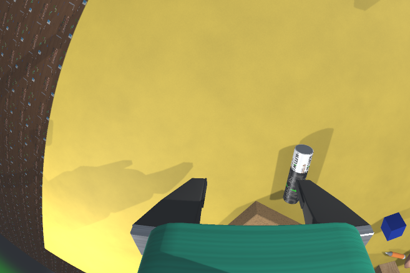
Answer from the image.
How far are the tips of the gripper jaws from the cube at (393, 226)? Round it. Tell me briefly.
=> My estimate: 27 cm.
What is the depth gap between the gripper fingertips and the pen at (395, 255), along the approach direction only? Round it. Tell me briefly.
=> 8 cm ahead.
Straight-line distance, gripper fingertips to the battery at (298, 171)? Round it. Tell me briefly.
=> Something like 9 cm.
